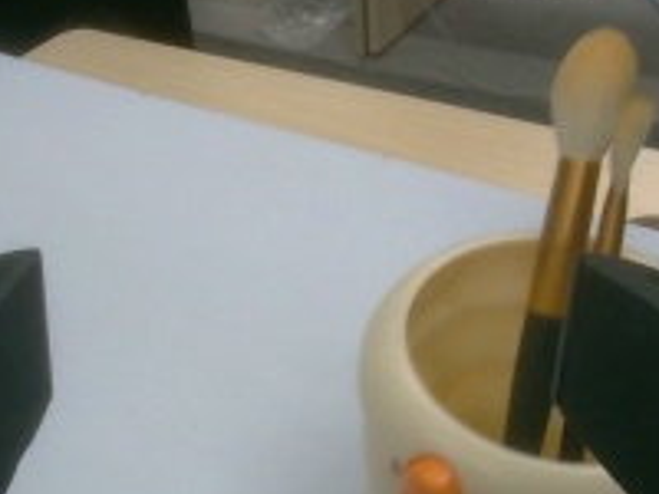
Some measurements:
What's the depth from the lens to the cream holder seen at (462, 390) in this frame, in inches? 10.3 in
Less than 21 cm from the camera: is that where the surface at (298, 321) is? no
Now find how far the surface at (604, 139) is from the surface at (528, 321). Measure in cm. 5.5 cm
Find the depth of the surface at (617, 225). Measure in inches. 8.4 in
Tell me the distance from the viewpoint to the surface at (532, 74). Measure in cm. 183.8 cm
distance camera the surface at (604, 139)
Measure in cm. 20.6 cm
